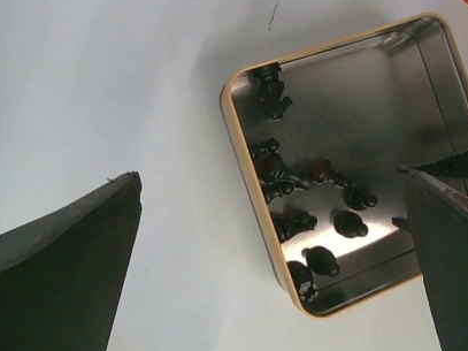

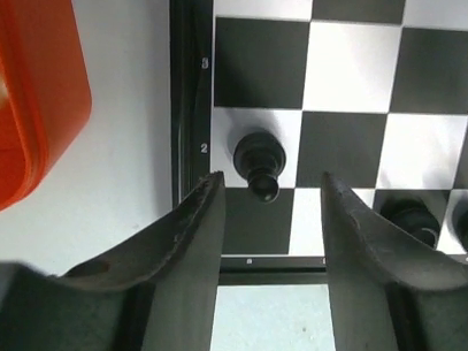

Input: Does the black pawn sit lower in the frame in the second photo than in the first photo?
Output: No
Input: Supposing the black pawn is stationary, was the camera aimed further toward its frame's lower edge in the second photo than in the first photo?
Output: Yes
